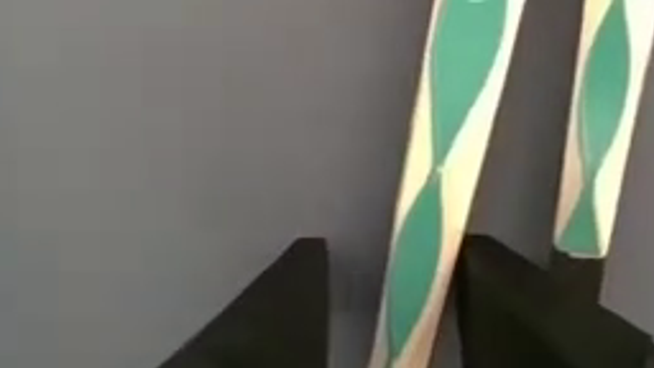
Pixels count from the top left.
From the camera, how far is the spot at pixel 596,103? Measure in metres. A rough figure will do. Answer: 0.10 meters
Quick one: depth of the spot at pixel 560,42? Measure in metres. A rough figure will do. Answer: 0.10 meters
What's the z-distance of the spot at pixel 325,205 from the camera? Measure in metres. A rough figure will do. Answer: 0.10 meters
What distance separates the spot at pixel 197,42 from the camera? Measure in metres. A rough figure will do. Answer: 0.10 meters
